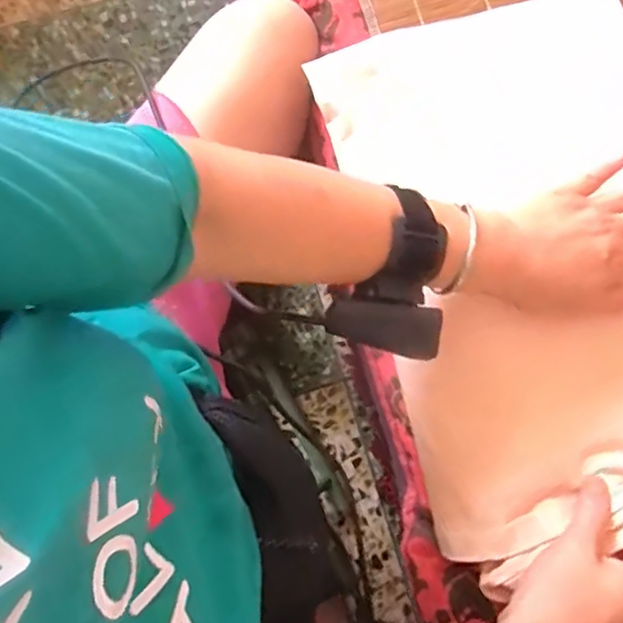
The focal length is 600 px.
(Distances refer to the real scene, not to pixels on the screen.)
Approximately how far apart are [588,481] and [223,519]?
257 millimetres

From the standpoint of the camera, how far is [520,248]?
1.243 ft

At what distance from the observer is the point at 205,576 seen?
32.4 cm

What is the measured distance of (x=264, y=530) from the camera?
0.41 metres

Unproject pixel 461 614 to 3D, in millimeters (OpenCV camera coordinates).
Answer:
(115, 223, 492)

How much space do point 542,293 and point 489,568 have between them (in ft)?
0.62

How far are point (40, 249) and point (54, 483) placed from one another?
0.09m

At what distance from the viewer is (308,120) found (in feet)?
1.75

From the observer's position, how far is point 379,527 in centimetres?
88.5

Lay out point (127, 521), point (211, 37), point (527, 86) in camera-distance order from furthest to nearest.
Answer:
1. point (211, 37)
2. point (527, 86)
3. point (127, 521)

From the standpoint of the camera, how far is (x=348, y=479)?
892 mm

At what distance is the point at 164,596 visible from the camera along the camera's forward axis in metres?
0.29

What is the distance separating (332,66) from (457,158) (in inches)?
5.13

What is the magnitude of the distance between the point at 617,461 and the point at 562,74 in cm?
29.9

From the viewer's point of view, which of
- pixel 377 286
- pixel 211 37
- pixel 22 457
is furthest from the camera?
pixel 211 37

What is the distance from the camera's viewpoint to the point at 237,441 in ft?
1.43

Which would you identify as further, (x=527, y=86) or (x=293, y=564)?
(x=527, y=86)

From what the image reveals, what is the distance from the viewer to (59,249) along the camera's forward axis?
241 mm

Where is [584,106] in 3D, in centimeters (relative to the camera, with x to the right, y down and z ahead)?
(21.8, -16.4, 44.4)

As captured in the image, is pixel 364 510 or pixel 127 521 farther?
pixel 364 510

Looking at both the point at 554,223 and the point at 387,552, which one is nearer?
the point at 554,223

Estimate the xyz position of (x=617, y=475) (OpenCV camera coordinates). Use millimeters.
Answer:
(224, 116, 448)

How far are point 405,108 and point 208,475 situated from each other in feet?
0.99
